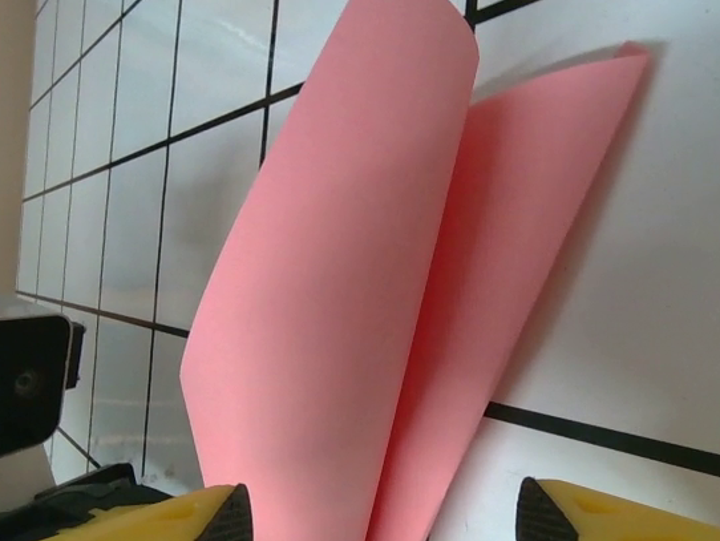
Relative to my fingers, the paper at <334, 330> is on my left.
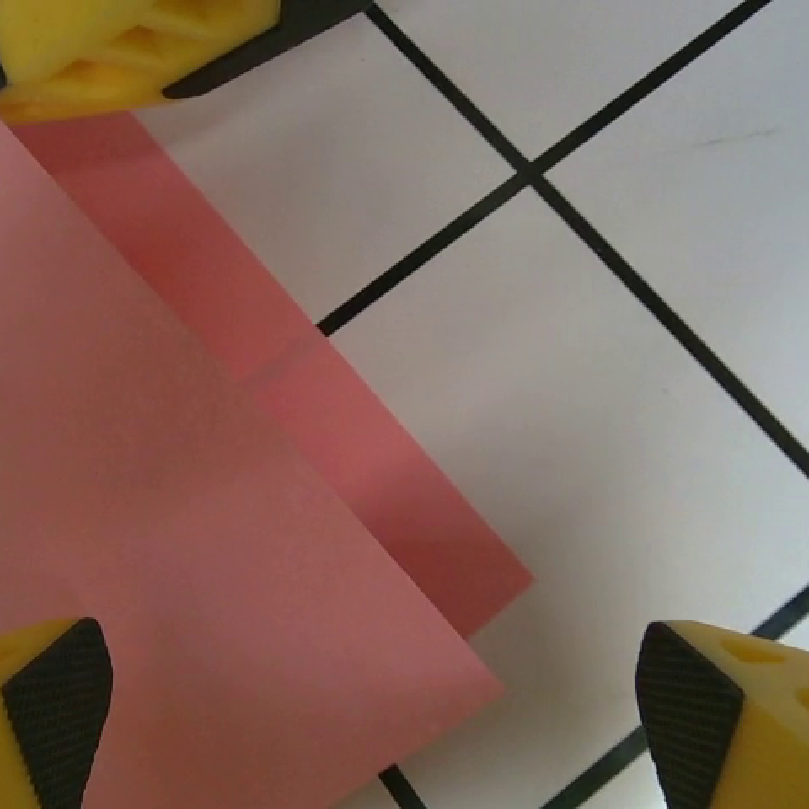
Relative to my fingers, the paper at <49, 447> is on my left.
